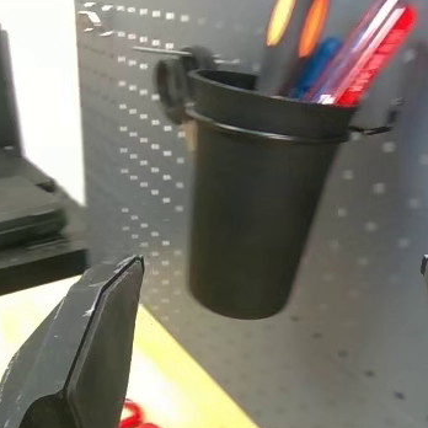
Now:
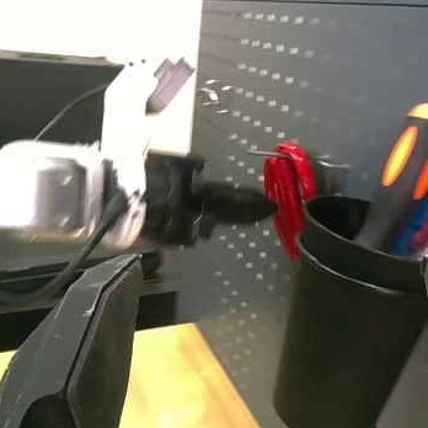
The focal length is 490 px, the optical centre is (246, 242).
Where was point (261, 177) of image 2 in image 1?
[155, 94]
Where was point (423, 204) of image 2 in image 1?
[310, 65]
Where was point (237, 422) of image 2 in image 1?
[163, 353]
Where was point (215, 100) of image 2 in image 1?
[97, 23]
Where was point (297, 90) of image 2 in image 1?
out of view
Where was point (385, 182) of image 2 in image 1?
[270, 42]
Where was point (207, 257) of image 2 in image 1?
[111, 196]
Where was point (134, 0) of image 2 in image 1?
out of view
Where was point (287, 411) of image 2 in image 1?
[202, 292]
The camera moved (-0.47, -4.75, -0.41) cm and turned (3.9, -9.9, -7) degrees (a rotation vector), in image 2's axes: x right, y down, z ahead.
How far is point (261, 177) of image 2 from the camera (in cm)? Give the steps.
Match in image 1: (155, 94)
Lens distortion: small
Corrected for the turn = (155, 94) rotated by (-3.9, 9.9, 7) degrees = (257, 127)
Shift in y = 127 - 177 = -50 px
Pixels from centre = 127 - 242 = -115 px
Depth = (focal length * move down - pixels from centre * move ahead) / shift = (490 * (-4.75) - (-115) * (-0.41)) / (-50) = (-2327.5 - 47.15) / (-50) = -2374.65 / (-50) = 47.5 cm
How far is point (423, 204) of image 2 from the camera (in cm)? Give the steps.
Match in image 1: (310, 65)
Lens distortion: small
Corrected for the turn = (310, 65) rotated by (-3.9, 9.9, 7) degrees = (416, 110)
Shift in y = 110 - 204 = -94 px
Pixels from centre = 110 - 242 = -132 px
Depth = (focal length * move down - pixels from centre * move ahead) / shift = (490 * (-4.75) - (-132) * (-0.41)) / (-94) = (-2327.5 - 54.12) / (-94) = -2381.62 / (-94) = 25.3 cm
